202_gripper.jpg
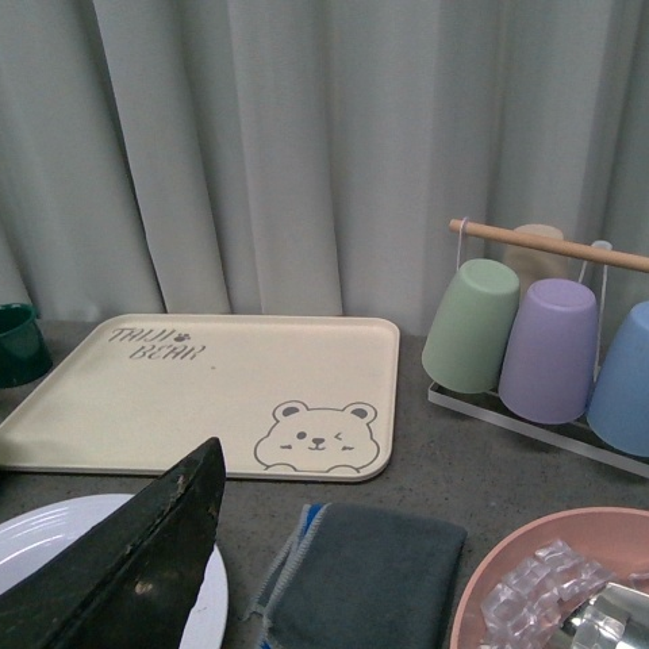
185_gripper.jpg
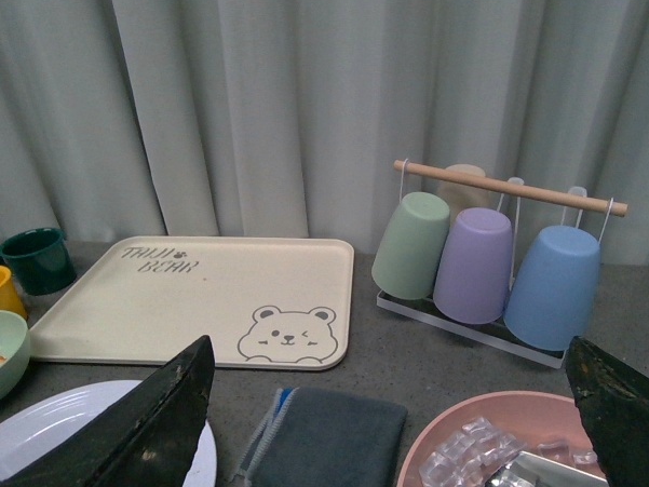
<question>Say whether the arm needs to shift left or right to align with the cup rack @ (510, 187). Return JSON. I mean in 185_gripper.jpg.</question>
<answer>{"estimate": "right"}</answer>
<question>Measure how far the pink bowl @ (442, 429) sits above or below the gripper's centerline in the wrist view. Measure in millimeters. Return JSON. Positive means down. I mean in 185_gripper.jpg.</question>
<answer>{"down_mm": 192}</answer>
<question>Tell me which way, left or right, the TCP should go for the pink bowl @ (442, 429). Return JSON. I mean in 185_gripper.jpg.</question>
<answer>{"estimate": "right"}</answer>
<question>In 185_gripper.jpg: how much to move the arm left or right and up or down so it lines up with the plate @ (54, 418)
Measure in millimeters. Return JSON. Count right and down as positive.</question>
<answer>{"right_mm": -287, "down_mm": 272}</answer>
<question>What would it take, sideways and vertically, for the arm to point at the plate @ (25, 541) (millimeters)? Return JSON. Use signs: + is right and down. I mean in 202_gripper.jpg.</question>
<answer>{"right_mm": -286, "down_mm": 272}</answer>
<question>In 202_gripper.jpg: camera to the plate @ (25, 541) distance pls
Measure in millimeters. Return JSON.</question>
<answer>{"estimate_mm": 405}</answer>
